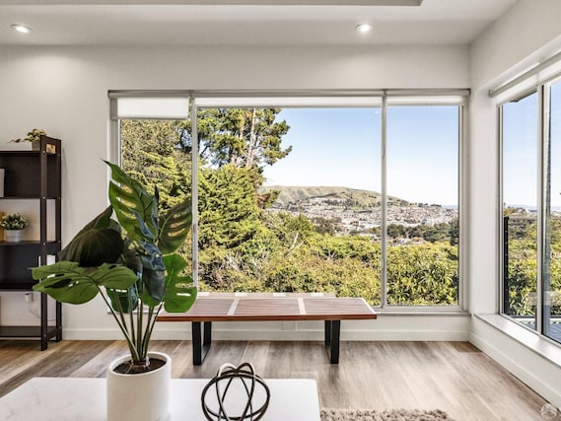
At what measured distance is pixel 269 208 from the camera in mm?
4176

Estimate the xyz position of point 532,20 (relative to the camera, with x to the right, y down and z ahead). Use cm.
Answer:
(174, -131, 286)

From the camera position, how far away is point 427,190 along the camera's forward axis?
4076mm

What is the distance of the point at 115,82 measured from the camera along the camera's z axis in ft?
13.4

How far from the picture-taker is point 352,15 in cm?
333

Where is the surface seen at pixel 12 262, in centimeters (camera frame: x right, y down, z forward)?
(-255, 50, 409)

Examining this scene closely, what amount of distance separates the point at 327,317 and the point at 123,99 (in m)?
2.82

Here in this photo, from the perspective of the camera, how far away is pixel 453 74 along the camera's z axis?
394cm

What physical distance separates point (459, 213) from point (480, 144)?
68 cm

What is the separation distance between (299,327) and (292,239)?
0.85 meters

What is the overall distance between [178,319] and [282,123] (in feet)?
6.82

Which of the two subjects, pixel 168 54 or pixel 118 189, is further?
pixel 168 54

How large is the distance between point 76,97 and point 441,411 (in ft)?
13.2

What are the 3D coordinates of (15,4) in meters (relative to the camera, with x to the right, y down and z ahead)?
(-1.97, -1.53, 3.20)

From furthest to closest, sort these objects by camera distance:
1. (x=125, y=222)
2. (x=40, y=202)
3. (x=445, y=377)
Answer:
(x=40, y=202) > (x=445, y=377) > (x=125, y=222)

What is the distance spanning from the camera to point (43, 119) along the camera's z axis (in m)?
4.09

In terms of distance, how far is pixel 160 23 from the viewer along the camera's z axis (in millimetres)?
3526

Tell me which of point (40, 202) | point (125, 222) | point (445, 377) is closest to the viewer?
point (125, 222)

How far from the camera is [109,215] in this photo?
124 centimetres

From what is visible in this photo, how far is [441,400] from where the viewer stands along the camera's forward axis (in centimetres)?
268

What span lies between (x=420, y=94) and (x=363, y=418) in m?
2.91

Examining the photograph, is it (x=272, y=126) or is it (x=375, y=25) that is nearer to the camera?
(x=375, y=25)

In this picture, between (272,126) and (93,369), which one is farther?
(272,126)
